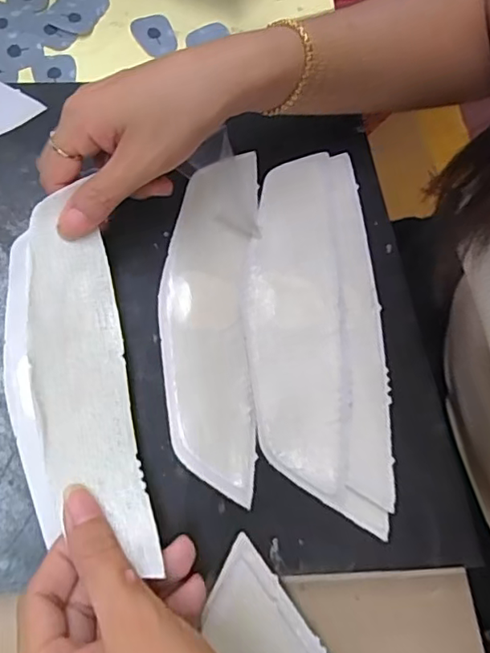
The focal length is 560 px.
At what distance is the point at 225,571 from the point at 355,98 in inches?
10.36

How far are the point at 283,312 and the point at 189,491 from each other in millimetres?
108

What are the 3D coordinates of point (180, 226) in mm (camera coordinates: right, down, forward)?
(-41, -64, 343)

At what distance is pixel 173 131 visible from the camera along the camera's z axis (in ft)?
0.84

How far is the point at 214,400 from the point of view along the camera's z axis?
323mm

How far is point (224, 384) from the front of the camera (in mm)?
327

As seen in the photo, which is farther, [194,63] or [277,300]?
[277,300]

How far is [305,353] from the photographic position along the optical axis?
33.4 cm

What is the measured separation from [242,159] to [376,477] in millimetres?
194

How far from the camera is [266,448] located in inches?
12.78

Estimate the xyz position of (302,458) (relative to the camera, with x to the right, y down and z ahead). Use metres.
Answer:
(0.024, 0.062, 0.324)

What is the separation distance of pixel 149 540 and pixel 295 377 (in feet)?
0.37

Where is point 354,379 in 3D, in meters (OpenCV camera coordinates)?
(0.054, 0.023, 0.340)

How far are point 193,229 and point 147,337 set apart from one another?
2.90 inches

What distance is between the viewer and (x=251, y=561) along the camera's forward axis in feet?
1.02

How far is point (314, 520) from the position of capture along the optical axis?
0.33 metres

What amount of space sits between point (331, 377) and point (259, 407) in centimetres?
4.3

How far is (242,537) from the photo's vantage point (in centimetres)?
31.3

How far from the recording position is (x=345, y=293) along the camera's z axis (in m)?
0.35
